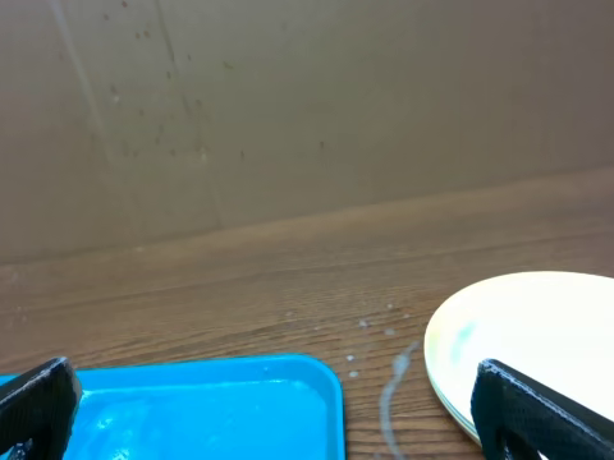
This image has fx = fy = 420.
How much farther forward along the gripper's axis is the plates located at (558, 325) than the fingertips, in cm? 18.7 centimetres
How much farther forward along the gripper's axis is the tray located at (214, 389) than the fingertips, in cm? 18.7 centimetres
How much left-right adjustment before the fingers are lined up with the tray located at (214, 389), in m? Left by 0.050 metres
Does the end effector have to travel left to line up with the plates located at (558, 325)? No
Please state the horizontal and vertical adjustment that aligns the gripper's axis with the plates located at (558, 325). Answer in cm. Right by 21.9 centimetres / down by 12.8 centimetres
